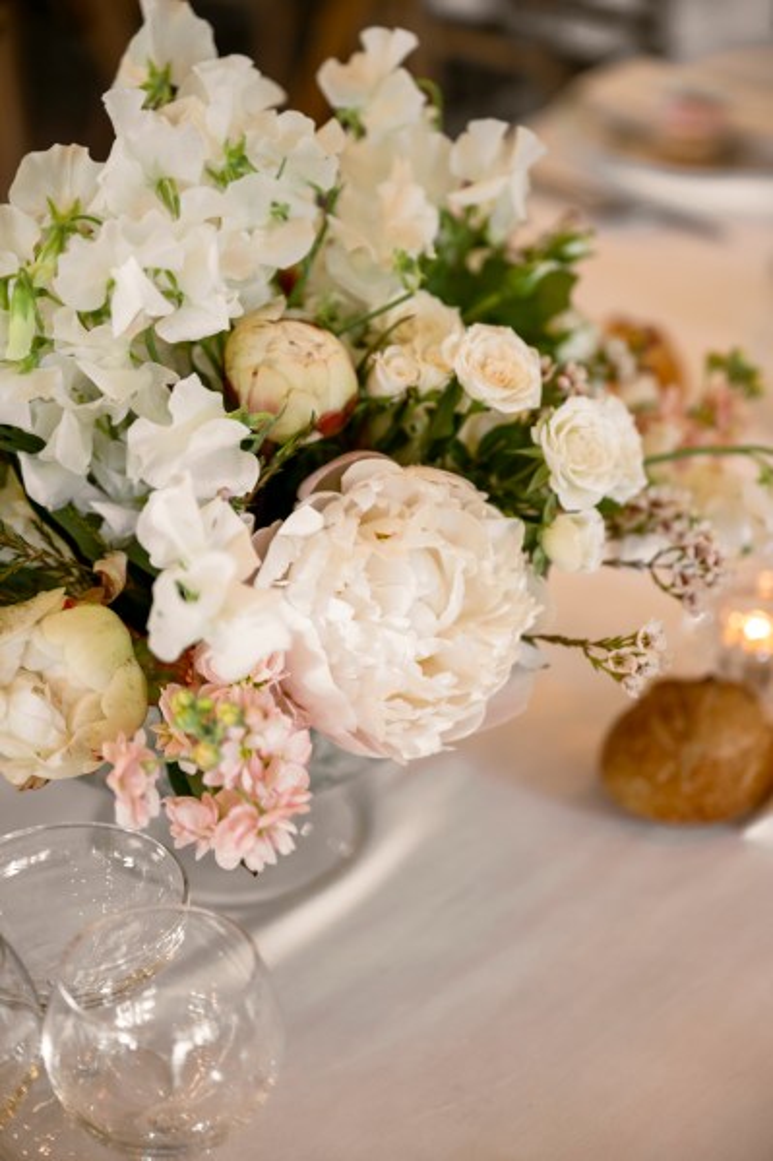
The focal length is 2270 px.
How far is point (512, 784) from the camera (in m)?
1.04
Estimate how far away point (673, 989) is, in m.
0.93
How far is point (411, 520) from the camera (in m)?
0.80
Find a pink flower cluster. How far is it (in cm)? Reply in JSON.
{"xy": [221, 768], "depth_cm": 74.7}
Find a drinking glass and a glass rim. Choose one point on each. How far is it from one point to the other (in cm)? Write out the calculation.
Drinking glass: pixel (163, 1030), depth ≈ 79.3 cm
Glass rim: pixel (155, 909), depth ≈ 80.0 cm
Gap across the image ≈ 4.1 cm
Depth gap = 80.0 - 79.3 = 0.7 cm
Distance = sqrt(gap across the image^2 + depth gap^2) = sqrt(4.1^2 + 0.7^2) = 4.2 cm
